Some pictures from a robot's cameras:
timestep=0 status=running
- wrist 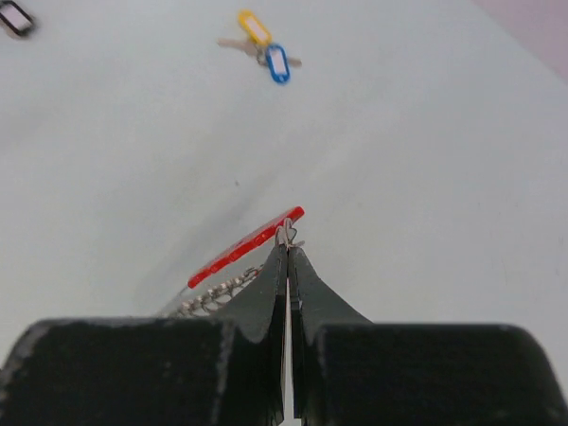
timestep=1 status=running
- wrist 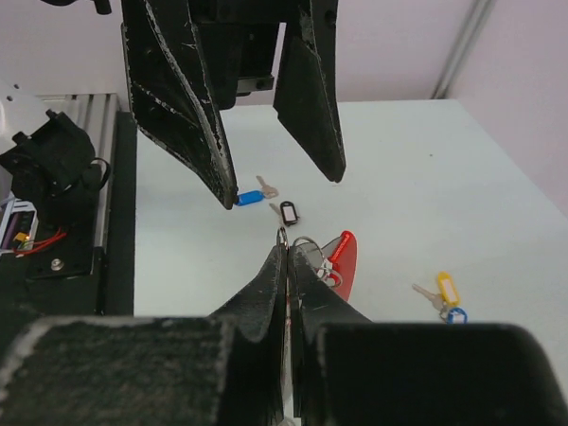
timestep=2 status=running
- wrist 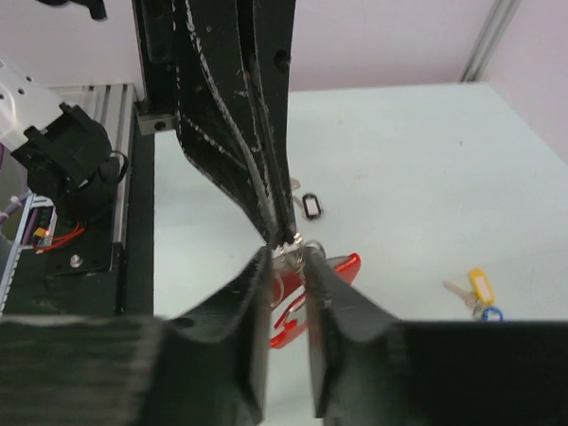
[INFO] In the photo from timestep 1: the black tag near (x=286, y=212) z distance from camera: 22in
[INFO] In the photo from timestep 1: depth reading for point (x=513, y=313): 19in
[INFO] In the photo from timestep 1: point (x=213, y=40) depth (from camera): 7in
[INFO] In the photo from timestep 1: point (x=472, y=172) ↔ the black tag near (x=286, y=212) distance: 14in
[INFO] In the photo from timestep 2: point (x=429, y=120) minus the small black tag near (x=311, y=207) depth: 6in
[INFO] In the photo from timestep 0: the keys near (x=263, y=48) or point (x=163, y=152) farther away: the keys near (x=263, y=48)
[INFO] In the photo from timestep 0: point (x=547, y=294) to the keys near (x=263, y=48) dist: 17in
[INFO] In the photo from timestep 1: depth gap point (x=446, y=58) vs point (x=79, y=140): 15in
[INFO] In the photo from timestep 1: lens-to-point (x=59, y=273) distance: 18in
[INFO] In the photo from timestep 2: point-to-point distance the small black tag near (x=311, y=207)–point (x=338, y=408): 18in
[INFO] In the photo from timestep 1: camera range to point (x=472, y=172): 26in
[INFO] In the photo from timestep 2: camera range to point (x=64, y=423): 1in
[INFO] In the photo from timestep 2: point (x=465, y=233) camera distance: 21in
